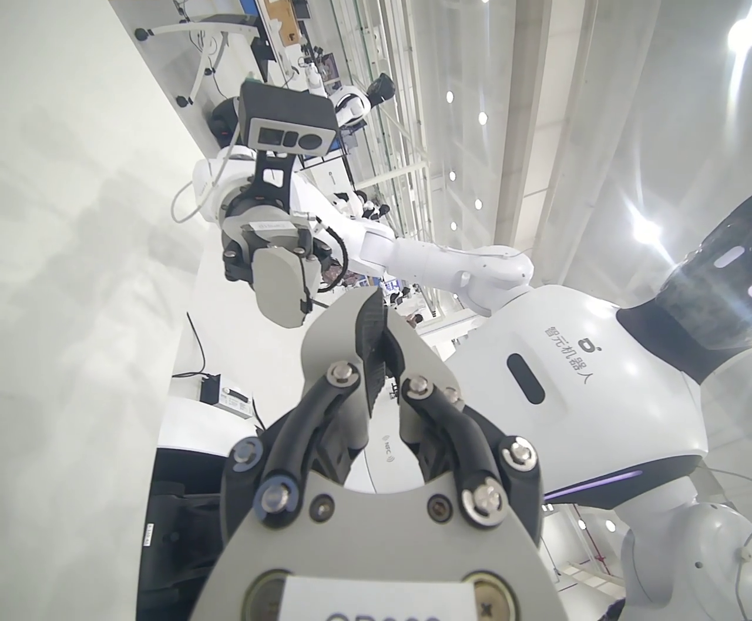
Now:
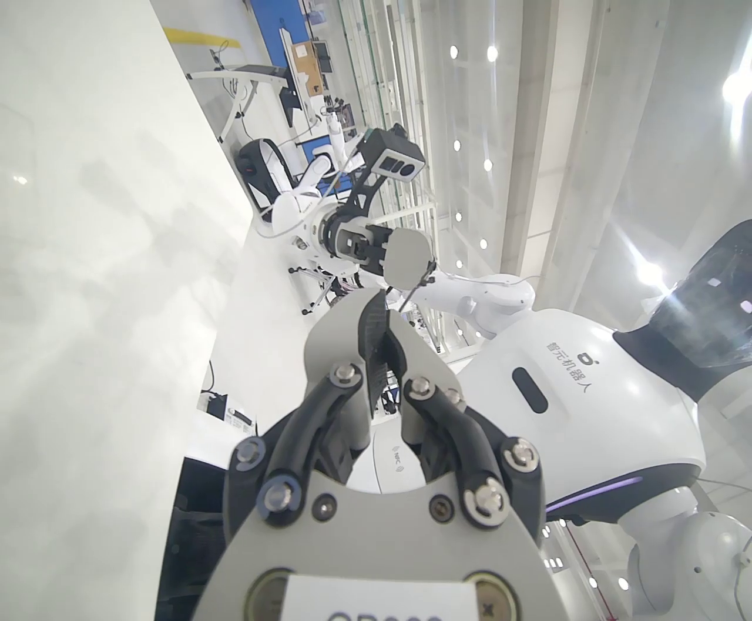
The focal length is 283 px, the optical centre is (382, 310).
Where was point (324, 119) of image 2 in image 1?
[302, 71]
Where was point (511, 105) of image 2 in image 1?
[507, 51]
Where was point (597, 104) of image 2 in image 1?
[598, 50]
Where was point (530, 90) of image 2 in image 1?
[527, 35]
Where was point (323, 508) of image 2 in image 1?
on the gripper
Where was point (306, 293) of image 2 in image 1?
hidden
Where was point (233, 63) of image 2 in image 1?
[200, 13]
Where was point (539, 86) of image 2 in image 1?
[536, 30]
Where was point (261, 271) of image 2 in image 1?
hidden
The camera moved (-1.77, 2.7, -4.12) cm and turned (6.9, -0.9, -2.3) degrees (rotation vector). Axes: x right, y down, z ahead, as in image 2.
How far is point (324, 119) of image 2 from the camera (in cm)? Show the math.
Match in image 1: (302, 71)
Lens distortion: too large to triangulate
Estimated depth ≈ 213.4 cm
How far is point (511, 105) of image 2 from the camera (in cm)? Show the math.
Match in image 1: (507, 51)
Lens distortion: too large to triangulate
Estimated depth ≈ 364.9 cm
